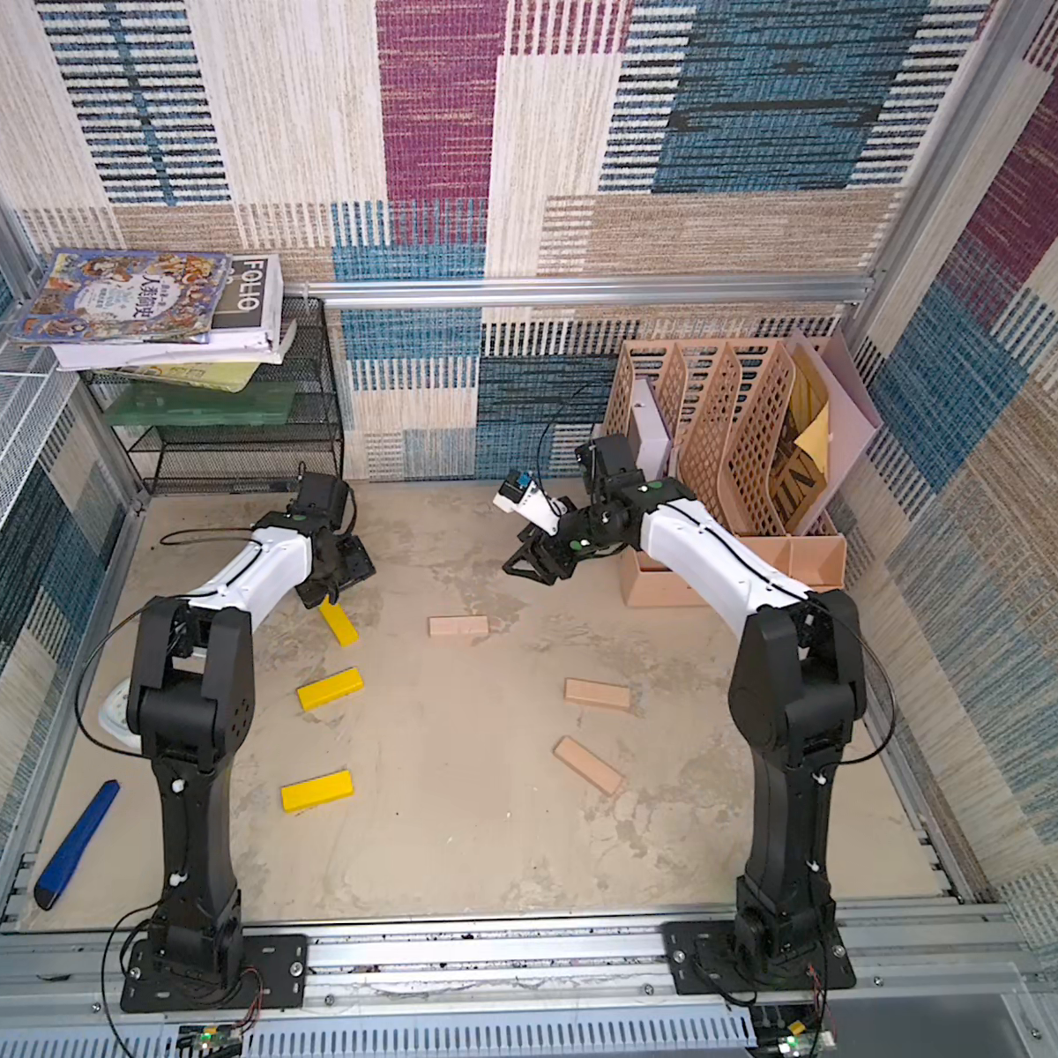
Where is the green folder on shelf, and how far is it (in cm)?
(130, 403), 101.4 cm
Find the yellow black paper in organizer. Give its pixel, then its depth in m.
(799, 470), 1.008 m
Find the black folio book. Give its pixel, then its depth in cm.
(249, 328), 81.5 cm
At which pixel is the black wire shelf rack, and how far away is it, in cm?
(180, 428), 116.2 cm
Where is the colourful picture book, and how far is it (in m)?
(93, 296), 0.828 m
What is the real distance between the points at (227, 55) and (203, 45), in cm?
2.6
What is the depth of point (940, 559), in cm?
87.7
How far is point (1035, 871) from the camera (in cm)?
75.0
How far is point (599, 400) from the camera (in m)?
1.14
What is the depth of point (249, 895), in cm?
80.2
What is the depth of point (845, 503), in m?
1.07
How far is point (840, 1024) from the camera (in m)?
0.73
